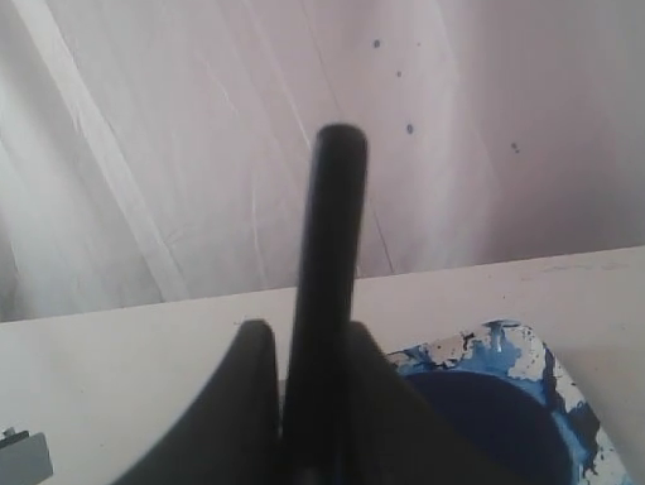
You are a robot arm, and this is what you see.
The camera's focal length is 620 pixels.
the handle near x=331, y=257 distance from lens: 0.105 m
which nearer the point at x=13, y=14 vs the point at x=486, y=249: The point at x=486, y=249
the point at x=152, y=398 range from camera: 0.635 m
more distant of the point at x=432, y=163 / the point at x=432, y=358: The point at x=432, y=163
